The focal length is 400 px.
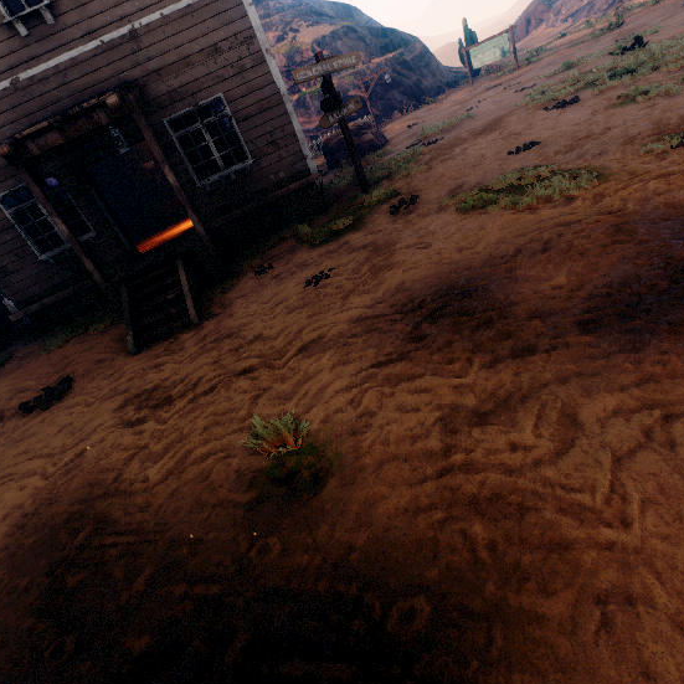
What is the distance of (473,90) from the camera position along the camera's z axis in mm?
23121

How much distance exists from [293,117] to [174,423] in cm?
766

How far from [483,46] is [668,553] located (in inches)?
1152

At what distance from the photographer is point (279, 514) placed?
274 centimetres

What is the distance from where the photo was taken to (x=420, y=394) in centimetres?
320

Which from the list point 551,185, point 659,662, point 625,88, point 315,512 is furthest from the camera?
point 625,88

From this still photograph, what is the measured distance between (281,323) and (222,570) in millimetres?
3319

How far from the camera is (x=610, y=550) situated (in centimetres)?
190

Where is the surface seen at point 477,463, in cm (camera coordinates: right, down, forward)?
(82, 74, 251)

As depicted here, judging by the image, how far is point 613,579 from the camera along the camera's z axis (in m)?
1.81

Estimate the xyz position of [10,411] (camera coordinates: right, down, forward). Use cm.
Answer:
(-546, 114, 632)

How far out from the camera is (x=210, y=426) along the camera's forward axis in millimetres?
3947

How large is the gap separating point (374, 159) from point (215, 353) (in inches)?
462

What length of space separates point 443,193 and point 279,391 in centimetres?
570

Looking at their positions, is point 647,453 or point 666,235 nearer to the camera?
point 647,453

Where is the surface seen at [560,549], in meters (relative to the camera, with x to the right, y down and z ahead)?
(1.02, 0.97, 1.97)

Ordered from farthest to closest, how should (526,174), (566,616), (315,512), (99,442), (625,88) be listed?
(625,88)
(526,174)
(99,442)
(315,512)
(566,616)

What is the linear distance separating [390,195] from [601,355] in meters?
6.72

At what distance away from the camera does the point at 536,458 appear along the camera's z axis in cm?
241

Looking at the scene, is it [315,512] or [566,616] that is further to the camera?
[315,512]

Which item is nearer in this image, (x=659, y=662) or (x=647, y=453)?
(x=659, y=662)

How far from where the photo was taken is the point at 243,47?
26.5 feet

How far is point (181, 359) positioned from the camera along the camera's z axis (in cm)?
563
